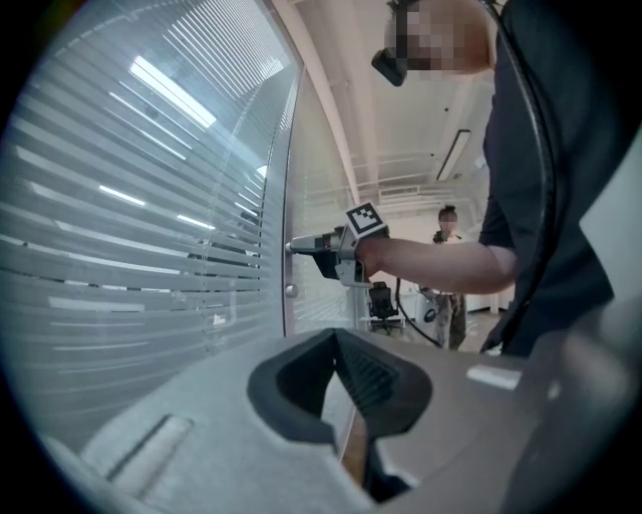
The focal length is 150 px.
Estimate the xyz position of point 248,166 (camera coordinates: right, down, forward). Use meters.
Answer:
(-0.146, -0.171, 0.248)

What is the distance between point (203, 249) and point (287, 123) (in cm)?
45.8

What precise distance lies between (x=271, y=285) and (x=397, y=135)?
287.0 centimetres

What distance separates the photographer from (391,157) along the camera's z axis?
234.6 centimetres

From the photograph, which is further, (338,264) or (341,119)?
(341,119)

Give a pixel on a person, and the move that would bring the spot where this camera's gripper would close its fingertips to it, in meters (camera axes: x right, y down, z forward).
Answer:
(448, 276), offset (0.212, -0.016, 0.114)

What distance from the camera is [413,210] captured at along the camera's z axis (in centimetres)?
304.7

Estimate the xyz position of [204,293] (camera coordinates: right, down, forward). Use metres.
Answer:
(-0.159, 0.050, 0.166)

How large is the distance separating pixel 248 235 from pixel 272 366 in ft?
0.772

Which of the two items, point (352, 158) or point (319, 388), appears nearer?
point (319, 388)

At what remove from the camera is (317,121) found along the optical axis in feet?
2.343

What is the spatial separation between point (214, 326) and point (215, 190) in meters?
0.197

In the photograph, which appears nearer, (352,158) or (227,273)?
(227,273)

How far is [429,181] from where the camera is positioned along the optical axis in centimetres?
270.6

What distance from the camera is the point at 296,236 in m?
0.387

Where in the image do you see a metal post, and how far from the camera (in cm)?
(288, 182), 36.5 cm

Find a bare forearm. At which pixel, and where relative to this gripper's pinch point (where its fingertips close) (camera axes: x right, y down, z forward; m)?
(430, 265), offset (0.178, -0.036, 0.124)

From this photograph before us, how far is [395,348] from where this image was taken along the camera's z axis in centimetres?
6.9

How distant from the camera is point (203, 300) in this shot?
0.162m

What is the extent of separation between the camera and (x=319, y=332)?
0.096 metres
